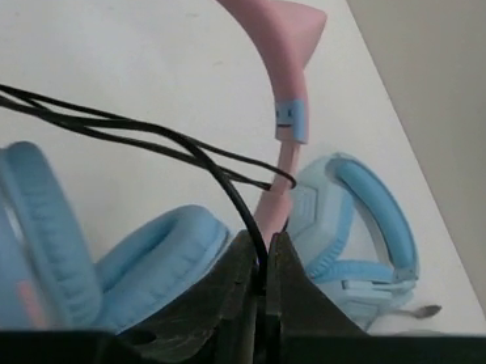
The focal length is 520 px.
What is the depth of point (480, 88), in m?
0.730
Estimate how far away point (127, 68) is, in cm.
53.0
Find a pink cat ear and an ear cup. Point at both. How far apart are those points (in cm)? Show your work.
Pink cat ear: pixel (305, 21), depth ≈ 27.6 cm
Ear cup: pixel (155, 265), depth ≈ 23.7 cm
Offset in the image plane ≈ 14.3 cm
Depth offset = 27.6 - 23.7 = 3.9 cm
Total distance = √(offset in the image plane² + depth offset²) = √(14.3² + 3.9²) = 14.8 cm
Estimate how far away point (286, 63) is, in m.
0.258
